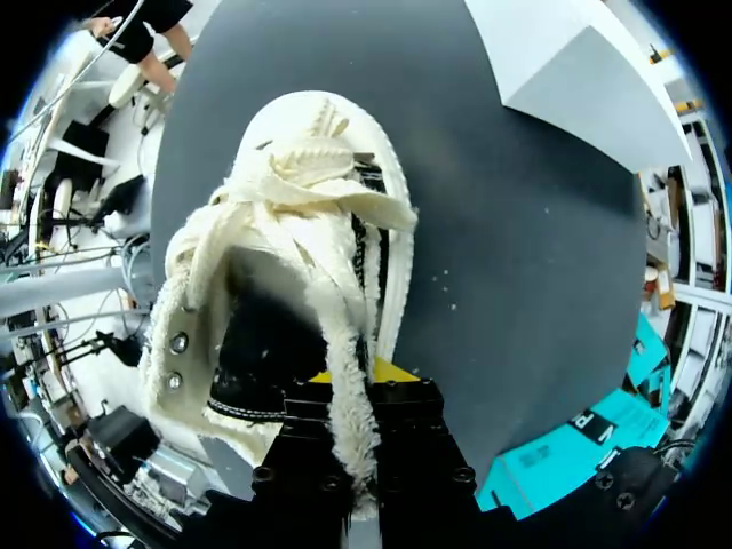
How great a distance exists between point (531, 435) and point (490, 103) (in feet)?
1.25

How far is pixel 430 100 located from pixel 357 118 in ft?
0.31

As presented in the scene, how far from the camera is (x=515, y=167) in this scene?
173 millimetres

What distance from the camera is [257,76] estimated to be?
16.2 cm

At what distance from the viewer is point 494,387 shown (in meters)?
0.19

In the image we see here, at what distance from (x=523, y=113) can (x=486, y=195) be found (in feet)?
0.37

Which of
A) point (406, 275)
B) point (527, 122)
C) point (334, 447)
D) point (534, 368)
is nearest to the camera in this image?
point (334, 447)

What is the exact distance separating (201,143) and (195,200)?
59 millimetres

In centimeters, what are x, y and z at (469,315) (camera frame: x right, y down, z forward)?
(8.5, 3.6, 18.5)

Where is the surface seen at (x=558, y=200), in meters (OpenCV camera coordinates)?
(0.190, -0.070, 0.176)

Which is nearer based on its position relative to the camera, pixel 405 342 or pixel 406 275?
pixel 406 275

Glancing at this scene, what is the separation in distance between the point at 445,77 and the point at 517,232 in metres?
0.16

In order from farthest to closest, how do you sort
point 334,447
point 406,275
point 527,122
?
point 527,122, point 406,275, point 334,447

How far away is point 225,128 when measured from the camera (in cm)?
16.8

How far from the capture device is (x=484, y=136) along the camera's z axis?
17.1cm

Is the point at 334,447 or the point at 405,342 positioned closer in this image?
the point at 334,447

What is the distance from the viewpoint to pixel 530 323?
18.6 centimetres

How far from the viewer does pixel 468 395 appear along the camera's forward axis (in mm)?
192

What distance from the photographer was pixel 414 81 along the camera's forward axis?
165 millimetres

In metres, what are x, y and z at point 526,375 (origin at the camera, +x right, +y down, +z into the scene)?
(0.164, 0.106, 0.191)

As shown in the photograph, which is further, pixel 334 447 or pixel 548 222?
pixel 548 222

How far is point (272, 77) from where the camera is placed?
0.16 m

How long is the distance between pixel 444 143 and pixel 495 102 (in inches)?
3.35
